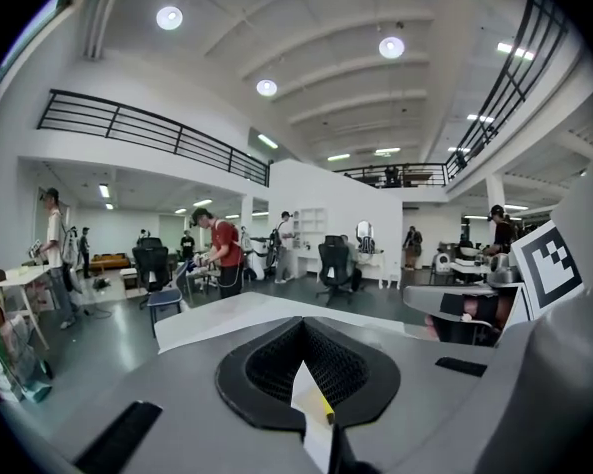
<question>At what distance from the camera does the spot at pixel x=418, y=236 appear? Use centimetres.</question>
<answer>It's about 419.8 centimetres away.</answer>
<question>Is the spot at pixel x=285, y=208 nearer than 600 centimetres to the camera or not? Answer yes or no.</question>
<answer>yes</answer>
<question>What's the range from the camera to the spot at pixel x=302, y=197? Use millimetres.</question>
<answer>4014 millimetres.</answer>
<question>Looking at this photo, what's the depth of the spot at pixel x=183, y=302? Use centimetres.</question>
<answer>It's 205.7 centimetres away.</answer>
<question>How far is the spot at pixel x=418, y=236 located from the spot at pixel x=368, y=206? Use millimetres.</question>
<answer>Estimated: 2599 millimetres.</answer>
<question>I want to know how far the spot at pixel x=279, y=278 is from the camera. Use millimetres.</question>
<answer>The spot at pixel x=279, y=278 sits about 3411 millimetres away.</answer>
